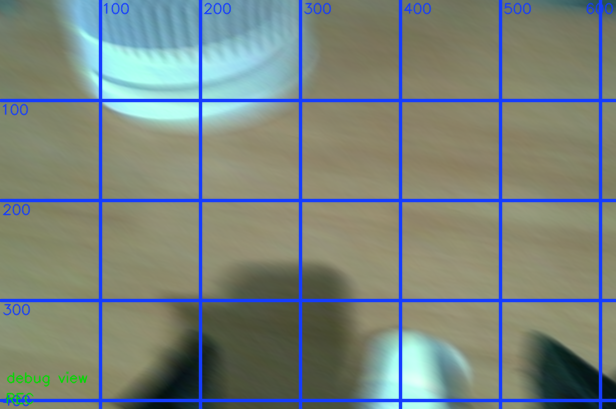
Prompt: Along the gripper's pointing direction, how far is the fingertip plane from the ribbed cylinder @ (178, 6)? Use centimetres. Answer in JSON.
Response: {"value_cm": 17.9}

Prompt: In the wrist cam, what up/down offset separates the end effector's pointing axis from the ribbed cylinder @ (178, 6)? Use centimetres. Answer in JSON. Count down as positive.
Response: {"down_cm": -3.5}

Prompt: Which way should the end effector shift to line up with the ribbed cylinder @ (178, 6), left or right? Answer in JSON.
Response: {"value": "left"}

